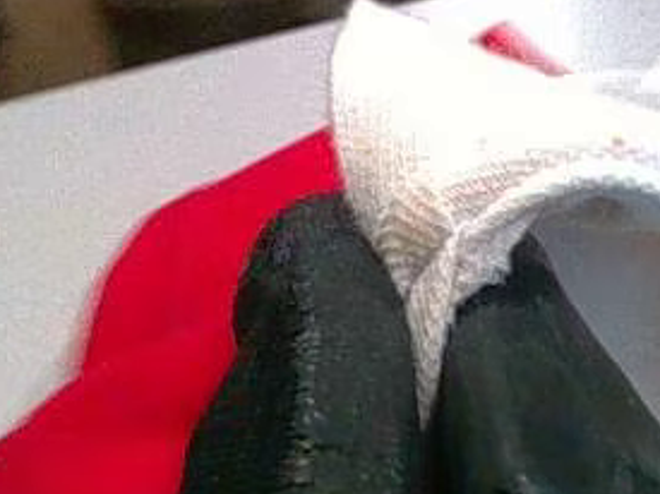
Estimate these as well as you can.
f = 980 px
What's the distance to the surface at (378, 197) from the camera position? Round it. 8cm
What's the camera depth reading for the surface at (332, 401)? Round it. 6cm
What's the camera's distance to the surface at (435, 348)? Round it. 7cm
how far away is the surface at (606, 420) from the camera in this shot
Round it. 6cm
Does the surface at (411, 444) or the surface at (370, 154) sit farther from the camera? the surface at (370, 154)
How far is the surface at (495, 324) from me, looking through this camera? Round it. 7cm
